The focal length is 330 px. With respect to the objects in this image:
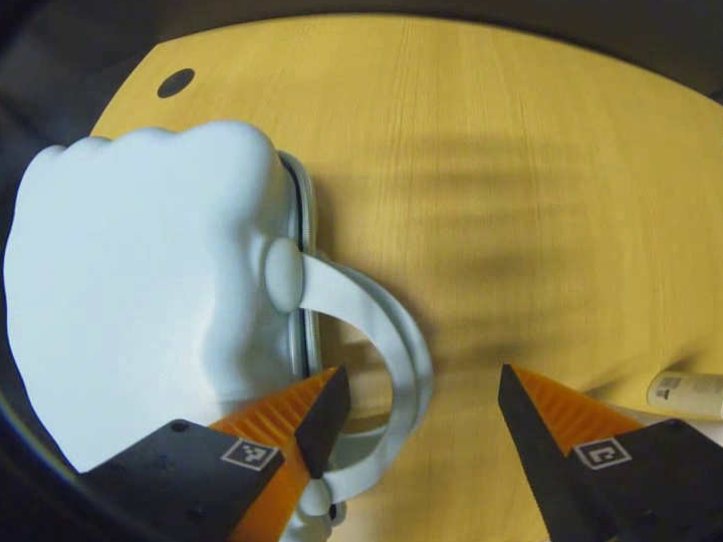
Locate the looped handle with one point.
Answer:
(384,346)

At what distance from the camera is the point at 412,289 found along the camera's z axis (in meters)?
0.228

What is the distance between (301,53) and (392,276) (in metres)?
0.297

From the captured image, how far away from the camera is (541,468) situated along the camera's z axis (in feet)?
0.238

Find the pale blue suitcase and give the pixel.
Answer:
(143, 276)

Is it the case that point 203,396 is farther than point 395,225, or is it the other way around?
point 395,225

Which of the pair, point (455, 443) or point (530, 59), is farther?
point (530, 59)

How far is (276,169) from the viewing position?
135mm

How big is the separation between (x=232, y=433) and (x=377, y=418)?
0.143 metres

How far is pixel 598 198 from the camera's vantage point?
0.741 feet

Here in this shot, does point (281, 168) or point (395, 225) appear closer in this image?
point (281, 168)

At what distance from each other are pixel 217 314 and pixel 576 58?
470mm

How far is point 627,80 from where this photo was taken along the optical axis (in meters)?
0.240

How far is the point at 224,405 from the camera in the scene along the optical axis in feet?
0.362

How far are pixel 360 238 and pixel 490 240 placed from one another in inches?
3.88

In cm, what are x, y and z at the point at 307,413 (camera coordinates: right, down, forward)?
(-2.2, 6.0, 10.9)

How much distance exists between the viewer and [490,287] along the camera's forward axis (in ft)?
0.731

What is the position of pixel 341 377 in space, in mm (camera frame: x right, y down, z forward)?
(-11, 58, 146)

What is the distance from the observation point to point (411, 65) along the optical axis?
0.263 meters
